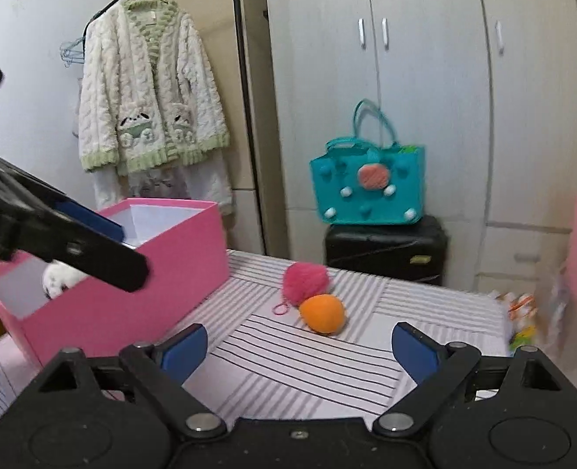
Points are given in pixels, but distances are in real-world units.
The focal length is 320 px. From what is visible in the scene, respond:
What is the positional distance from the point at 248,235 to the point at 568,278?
1279 millimetres

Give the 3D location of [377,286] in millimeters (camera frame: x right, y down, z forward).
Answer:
(114, 66, 405)

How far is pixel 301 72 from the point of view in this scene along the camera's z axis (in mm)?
1000

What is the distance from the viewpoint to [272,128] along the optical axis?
137.8 cm

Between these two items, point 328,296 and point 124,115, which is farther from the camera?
point 124,115

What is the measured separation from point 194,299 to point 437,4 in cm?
102.4

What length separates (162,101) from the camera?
1.049m

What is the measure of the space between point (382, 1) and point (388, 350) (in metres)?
1.001

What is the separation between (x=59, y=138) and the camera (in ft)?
4.143

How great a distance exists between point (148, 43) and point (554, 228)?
5.049 ft

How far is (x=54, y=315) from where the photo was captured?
0.220 meters

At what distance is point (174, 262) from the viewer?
357mm

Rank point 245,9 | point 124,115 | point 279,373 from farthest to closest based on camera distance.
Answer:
point 245,9
point 124,115
point 279,373

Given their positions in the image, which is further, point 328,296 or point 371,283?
point 371,283

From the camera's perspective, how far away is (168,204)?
0.465 m

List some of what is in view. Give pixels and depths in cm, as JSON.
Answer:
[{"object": "white plush", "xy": [61, 283], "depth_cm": 34.7}, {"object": "pompom", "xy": [306, 281], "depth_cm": 37.1}, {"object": "box", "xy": [128, 302], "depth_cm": 29.9}, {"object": "bench", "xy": [304, 372], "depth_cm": 28.3}, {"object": "ball", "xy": [322, 313], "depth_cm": 32.2}]

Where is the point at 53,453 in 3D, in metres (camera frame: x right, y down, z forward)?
(-0.043, 0.038, 0.037)

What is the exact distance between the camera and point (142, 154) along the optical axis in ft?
3.303
